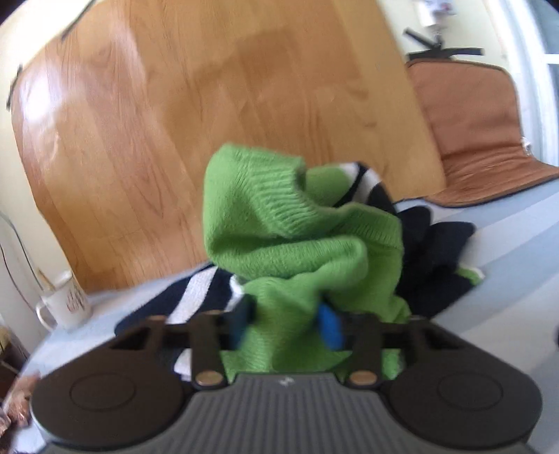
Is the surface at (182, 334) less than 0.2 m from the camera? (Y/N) Y
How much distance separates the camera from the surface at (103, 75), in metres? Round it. ~0.30 m
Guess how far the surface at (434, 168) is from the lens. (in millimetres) ~396 mm
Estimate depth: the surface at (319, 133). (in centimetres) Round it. ~39 cm
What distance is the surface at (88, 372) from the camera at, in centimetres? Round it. ~5 cm
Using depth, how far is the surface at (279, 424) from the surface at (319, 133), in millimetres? ~412 mm
